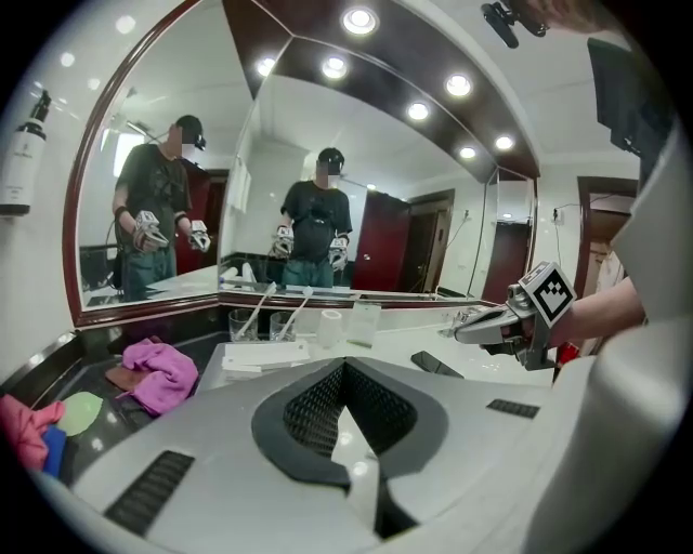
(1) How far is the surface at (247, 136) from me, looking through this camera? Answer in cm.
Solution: ~107.4 cm.
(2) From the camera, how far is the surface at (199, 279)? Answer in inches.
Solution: ~14.1 in.
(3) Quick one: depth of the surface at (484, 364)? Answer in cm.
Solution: ~44.3 cm.
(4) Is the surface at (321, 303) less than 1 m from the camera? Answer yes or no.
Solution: Yes.
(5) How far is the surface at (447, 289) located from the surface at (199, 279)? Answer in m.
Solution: ~1.873 m.
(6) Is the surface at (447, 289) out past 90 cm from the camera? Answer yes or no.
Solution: Yes.
